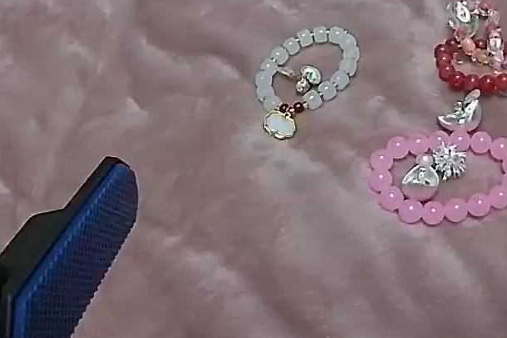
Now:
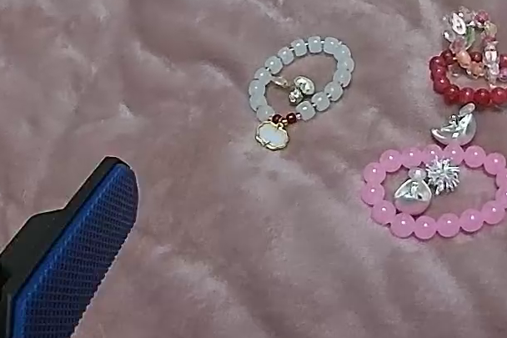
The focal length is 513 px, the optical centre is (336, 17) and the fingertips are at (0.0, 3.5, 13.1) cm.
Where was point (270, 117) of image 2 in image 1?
[277, 106]
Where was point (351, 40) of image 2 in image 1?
[356, 29]
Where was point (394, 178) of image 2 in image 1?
[401, 164]
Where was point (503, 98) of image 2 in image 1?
out of view
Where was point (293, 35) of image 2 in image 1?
[299, 26]
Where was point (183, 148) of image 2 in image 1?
[191, 140]
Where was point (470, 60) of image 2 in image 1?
[475, 47]
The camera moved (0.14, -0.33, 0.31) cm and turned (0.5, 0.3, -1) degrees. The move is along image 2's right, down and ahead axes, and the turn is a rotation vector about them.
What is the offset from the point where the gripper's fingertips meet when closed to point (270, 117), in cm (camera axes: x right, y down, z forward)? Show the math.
In image 1: (277, 106)
Lens distortion: small
Without the rotation = (277, 106) rotated by (-0.5, -0.3, 1) degrees = (273, 110)
Parallax in y = 110 - 117 = -7 px, too small to triangulate
Estimated depth: about 28.9 cm
Right of the camera = (x - centre x) * depth / focal length = (270 - 336) * 28.9 / 513 = -3.7 cm
Down from the camera = (y - centre y) * depth / focal length = (117 - 17) * 28.9 / 513 = 5.6 cm
Offset = (right, down, depth) - fingertips = (-3.7, 5.6, 28.9) - (0.0, 3.5, 13.1) = (-3.7, 2.1, 15.8) cm
Between the fingers? no
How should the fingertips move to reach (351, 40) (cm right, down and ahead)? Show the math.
In image 1: (356, 29)
Lens distortion: small
Without the rotation = (356, 29) rotated by (-0.5, -0.3, 1) degrees = (353, 34)
Parallax in y = 34 - 40 = -6 px, too small to triangulate
Estimated depth: about 32.9 cm
Right of the camera = (x - centre x) * depth / focal length = (351 - 336) * 32.9 / 513 = 1.0 cm
Down from the camera = (y - centre y) * depth / focal length = (40 - 17) * 32.9 / 513 = 1.5 cm
Offset = (right, down, depth) - fingertips = (1.0, 1.5, 32.9) - (0.0, 3.5, 13.1) = (1.0, -2.0, 19.8) cm
Between the fingers? no
